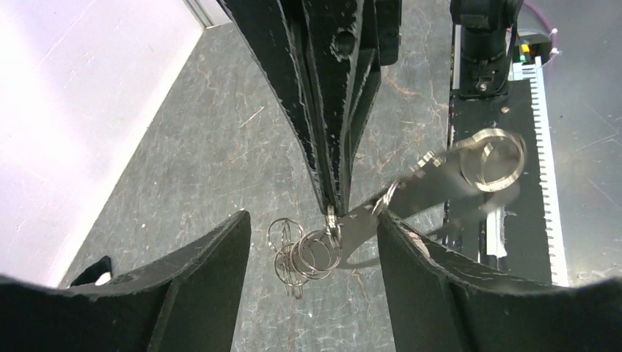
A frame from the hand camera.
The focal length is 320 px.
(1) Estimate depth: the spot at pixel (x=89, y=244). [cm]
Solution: About 65 centimetres.
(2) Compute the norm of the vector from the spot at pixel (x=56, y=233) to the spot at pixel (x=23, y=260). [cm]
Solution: About 7 centimetres.
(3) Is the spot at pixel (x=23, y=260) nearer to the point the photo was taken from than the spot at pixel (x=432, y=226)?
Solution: No.
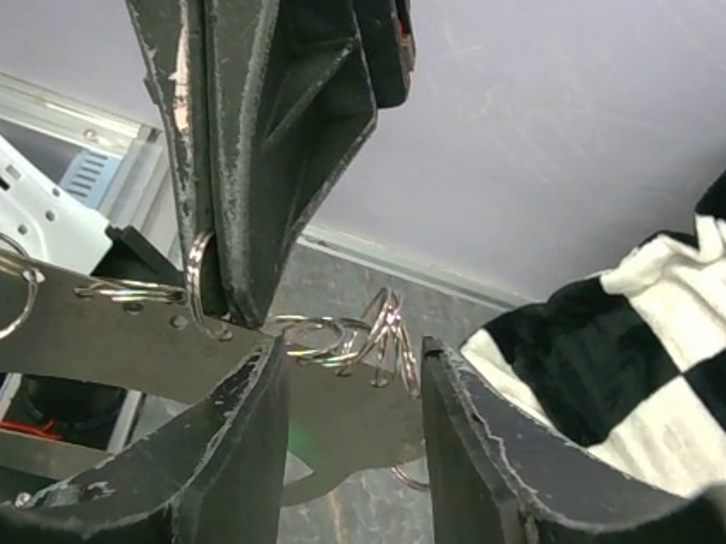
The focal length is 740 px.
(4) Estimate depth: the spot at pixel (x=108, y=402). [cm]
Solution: About 50 centimetres.
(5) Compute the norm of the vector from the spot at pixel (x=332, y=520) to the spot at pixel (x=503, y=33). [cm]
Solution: About 43 centimetres.
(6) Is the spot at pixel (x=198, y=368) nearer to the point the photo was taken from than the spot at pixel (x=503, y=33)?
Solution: Yes.
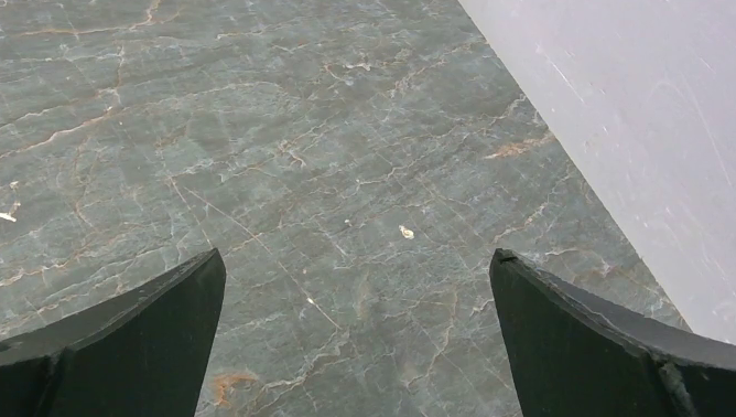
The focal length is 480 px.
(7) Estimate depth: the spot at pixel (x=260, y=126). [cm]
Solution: About 30 centimetres.
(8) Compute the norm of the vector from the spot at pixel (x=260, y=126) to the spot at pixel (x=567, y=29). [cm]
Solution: About 26 centimetres.
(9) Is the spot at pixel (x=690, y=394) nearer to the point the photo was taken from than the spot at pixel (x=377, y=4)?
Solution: Yes.
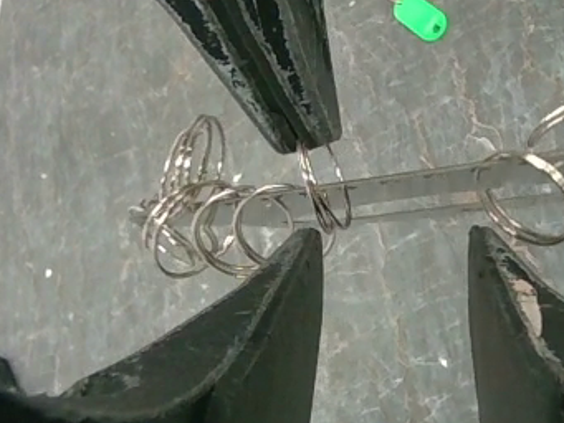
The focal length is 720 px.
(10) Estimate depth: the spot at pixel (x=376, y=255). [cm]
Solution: About 47 centimetres.
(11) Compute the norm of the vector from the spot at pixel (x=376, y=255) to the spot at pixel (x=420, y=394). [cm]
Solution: About 9 centimetres.
